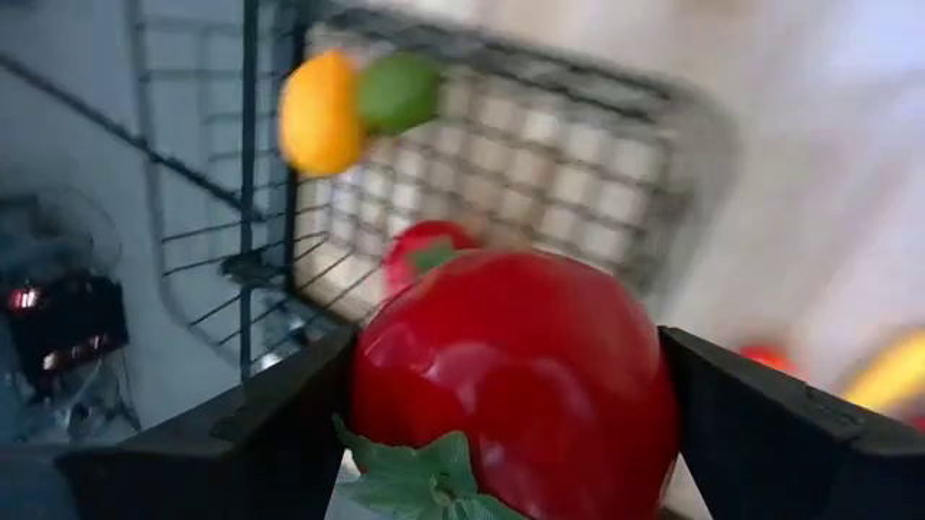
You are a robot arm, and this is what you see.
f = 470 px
What is the remaining forward travel for the fingers to reach the small red tomato at x=431, y=239? Report lengths in cm. Answer in a sentence.
The fingertips would draw even with the small red tomato at x=431, y=239 after a forward move of 17.1 cm.
Verify: TCP axis passes within 2.4 cm of the small red tomato at x=431, y=239.
no
